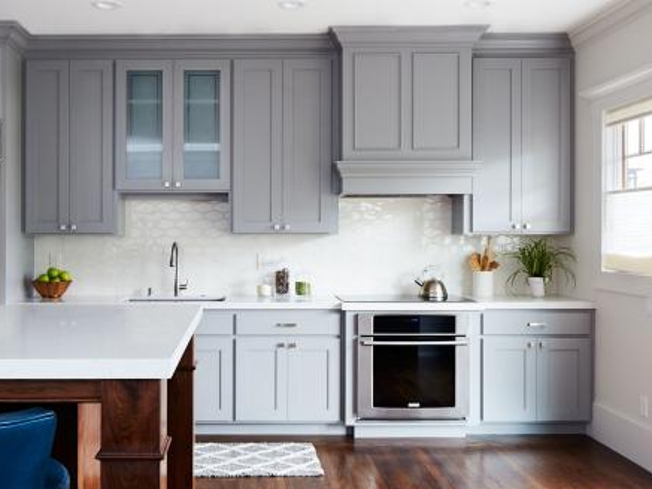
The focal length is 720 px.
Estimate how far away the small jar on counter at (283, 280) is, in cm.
505.5
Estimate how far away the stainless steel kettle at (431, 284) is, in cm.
470.3
